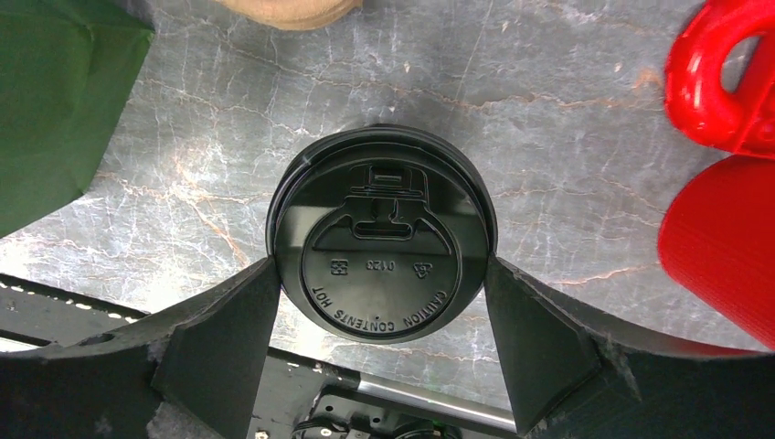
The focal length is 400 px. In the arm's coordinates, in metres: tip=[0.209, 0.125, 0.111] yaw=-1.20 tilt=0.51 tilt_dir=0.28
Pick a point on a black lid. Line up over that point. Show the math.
Black lid: pixel (380, 221)
Where the gripper would land: (381, 265)
Error right in the picture ≈ -0.001 m
Error up in the picture ≈ 0.020 m
Picture right, in the arm's axes = (cos(yaw), sin(yaw)) = (cos(-1.20), sin(-1.20)) = (0.362, -0.932)
Picture up, in the arm's axes = (-sin(yaw), cos(yaw)) = (0.932, 0.362)
Move = error right * picture right + error up * picture up = -0.001 * (0.362, -0.932) + 0.020 * (0.932, 0.362) = (0.018, 0.008) m
New position = tip + move = (0.209, 0.125) + (0.018, 0.008) = (0.227, 0.133) m
Length of the move = sqrt(0.018^2 + 0.008^2) = 0.01970 m
Lined up before moving (within 0.02 m)? 0.01970 < 0.02, so yes
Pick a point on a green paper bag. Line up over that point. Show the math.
Green paper bag: pixel (73, 41)
Where the gripper would land: (381, 265)
Error right in the picture ≈ -0.118 m
Error up in the picture ≈ 0.079 m
Picture right, in the arm's axes = (cos(yaw), sin(yaw)) = (cos(-1.20), sin(-1.20)) = (0.362, -0.932)
Picture up, in the arm's axes = (-sin(yaw), cos(yaw)) = (0.932, 0.362)
Move = error right * picture right + error up * picture up = -0.118 * (0.362, -0.932) + 0.079 * (0.932, 0.362) = (0.031, 0.139) m
New position = tip + move = (0.209, 0.125) + (0.031, 0.139) = (0.240, 0.264) m
Length of the move = sqrt(0.031^2 + 0.139^2) = 0.142 m
Lined up before moving (within 0.02 m)? 0.142 >= 0.02, so no
